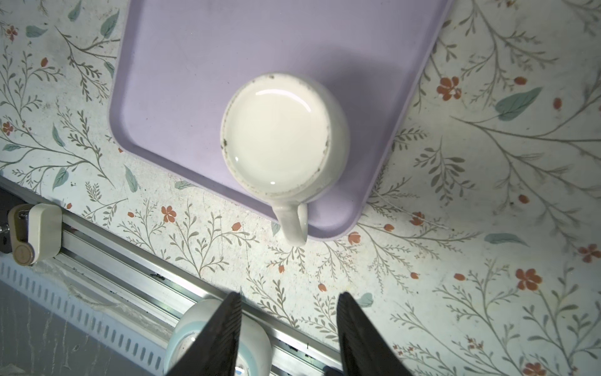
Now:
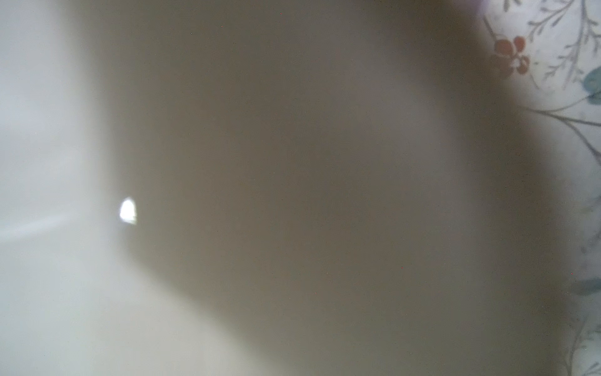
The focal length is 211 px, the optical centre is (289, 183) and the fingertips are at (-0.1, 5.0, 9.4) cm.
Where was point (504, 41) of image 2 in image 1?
[446, 78]
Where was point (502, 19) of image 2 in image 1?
[445, 66]
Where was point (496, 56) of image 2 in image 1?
[441, 87]
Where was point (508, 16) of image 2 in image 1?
[448, 64]
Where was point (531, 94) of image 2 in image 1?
[462, 111]
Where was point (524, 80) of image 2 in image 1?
[458, 102]
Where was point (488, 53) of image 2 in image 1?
[436, 85]
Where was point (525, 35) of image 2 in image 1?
[458, 76]
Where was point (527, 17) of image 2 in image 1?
[460, 65]
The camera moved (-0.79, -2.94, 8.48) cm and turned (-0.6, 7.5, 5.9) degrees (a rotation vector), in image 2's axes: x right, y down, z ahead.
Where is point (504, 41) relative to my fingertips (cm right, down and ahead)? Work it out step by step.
Same point in image 1: (446, 78)
Lens distortion: small
Without the rotation = (446, 78) rotated by (0.6, -7.5, -5.9) degrees = (397, 71)
Disparity in x = 397 - 504 = -107 px
Pixels from centre = 397 - 289 = 108 px
Depth = (focal length · move right - pixels from centre · move ahead) / disparity = (211 · (-0.79) - 108 · 8.48) / (-107) = (-166.69 - 915.84) / (-107) = -1082.53 / (-107) = 10.1 cm
Right of the camera ≈ 10.3 cm
Down from the camera ≈ -6.4 cm
Offset = (right, down, depth) - fingertips = (10.3, -6.4, 10.1) - (-0.1, 5.0, 9.4) = (10.4, -11.4, 0.7) cm
Is that point where the fingertips would close? no
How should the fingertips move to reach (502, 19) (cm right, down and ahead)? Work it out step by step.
Same point in image 1: (445, 66)
Lens distortion: small
Without the rotation = (445, 66) rotated by (0.6, -7.5, -5.9) degrees = (395, 59)
Disparity in x = 395 - 502 = -107 px
Pixels from centre = 395 - 289 = 106 px
Depth = (focal length · move right - pixels from centre · move ahead) / disparity = (211 · (-0.79) - 106 · 8.48) / (-107) = (-166.69 - 898.88) / (-107) = -1065.57 / (-107) = 10.0 cm
Right of the camera ≈ 10.1 cm
Down from the camera ≈ -7.3 cm
Offset = (right, down, depth) - fingertips = (10.1, -7.3, 10.0) - (-0.1, 5.0, 9.4) = (10.2, -12.3, 0.6) cm
Is that point where the fingertips would close? no
